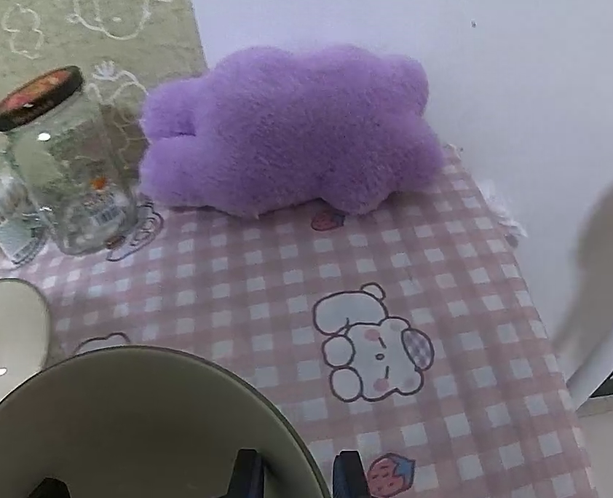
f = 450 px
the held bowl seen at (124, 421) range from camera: 13.0 cm
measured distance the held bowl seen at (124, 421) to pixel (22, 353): 14.5 cm
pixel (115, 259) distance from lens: 33.0 cm
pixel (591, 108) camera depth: 39.3 cm
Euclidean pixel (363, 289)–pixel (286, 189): 9.3 cm
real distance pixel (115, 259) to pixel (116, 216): 3.4 cm
